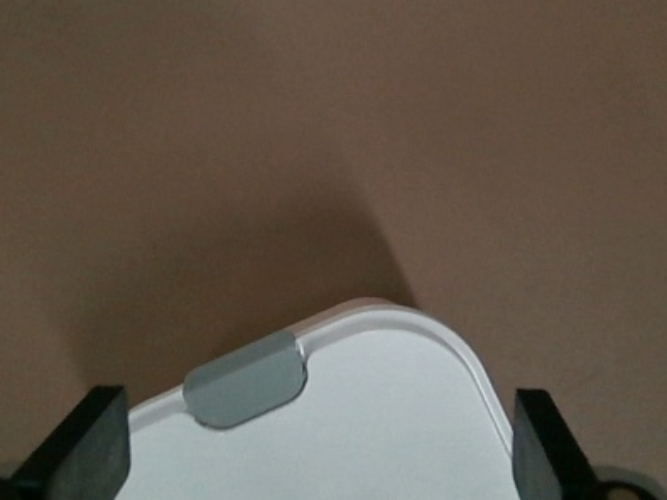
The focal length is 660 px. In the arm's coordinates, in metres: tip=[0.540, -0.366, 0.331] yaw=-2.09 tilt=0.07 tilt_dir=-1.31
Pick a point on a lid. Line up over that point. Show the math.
Lid: at (353, 455)
Where the gripper would land: (326, 242)
Gap right in the image ≈ 0.013 m
Gap up in the image ≈ -0.096 m
Image right, in the arm's axes = (cos(yaw), sin(yaw)) = (cos(-2.09), sin(-2.09)) = (-0.496, -0.868)
Image up, in the arm's axes = (-sin(yaw), cos(yaw)) = (0.868, -0.496)
Move = gap right * image right + gap up * image up = 0.013 * (-0.496, -0.868) + (-0.096) * (0.868, -0.496) = (-0.090, 0.036) m
Target = tip + move = (0.540, -0.366) + (-0.090, 0.036) = (0.450, -0.330) m
Length of the move = sqrt((-0.090)^2 + 0.036^2) = 0.097 m
Already lined up (within 0.02 m)? 0.097 >= 0.02, so no
